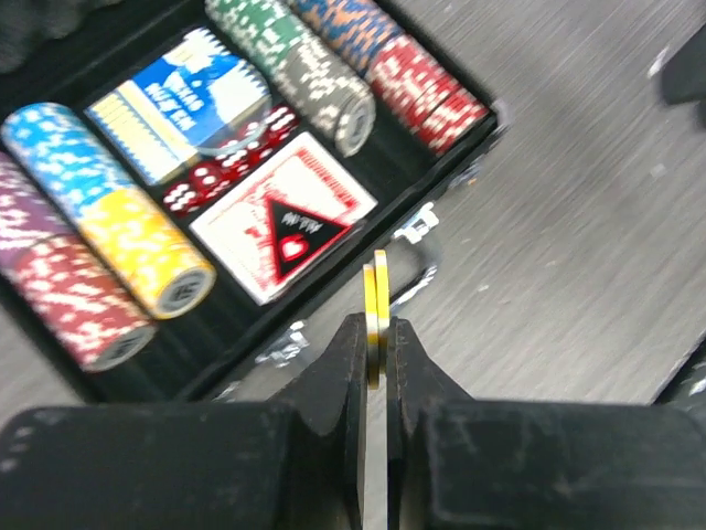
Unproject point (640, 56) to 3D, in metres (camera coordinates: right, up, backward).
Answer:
(0.220, 0.159, -0.348)

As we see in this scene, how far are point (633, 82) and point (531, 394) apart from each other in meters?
0.25

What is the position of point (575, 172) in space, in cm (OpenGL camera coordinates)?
(15.8, 6.5, -32.7)

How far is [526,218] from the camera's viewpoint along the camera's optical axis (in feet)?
1.05

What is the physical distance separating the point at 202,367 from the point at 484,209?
20.5 centimetres

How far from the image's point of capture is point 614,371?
299mm

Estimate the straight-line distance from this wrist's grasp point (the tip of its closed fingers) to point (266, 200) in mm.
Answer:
158

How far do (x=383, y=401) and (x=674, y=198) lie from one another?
9.90 inches

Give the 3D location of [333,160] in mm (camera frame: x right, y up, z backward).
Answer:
(-11, 64, -296)

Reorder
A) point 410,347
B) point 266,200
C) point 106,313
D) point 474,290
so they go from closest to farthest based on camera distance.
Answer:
point 410,347 → point 106,313 → point 266,200 → point 474,290

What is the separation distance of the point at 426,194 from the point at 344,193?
1.95 inches

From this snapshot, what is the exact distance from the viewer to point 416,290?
30.0 cm

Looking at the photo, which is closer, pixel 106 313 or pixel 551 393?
pixel 106 313

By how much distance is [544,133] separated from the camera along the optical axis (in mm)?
333

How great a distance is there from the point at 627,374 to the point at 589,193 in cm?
12.5

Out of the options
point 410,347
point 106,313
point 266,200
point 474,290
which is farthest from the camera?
point 474,290

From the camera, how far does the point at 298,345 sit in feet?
0.88

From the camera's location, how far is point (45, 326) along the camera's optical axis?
264 millimetres

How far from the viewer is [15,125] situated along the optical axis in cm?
27.4

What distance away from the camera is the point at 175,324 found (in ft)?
0.94

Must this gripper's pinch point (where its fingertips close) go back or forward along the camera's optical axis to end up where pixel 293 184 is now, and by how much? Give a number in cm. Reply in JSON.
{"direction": "forward", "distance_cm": 14.2}

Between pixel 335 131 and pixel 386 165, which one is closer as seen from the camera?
pixel 335 131

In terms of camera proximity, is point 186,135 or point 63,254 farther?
point 186,135

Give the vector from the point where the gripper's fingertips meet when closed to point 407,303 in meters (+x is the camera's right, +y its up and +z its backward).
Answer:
(0.029, -0.005, -0.153)

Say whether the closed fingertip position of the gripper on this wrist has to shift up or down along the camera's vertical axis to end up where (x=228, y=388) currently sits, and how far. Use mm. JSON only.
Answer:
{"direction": "down", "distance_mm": 47}

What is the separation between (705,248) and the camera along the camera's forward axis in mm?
318

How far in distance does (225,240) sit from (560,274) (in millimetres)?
217
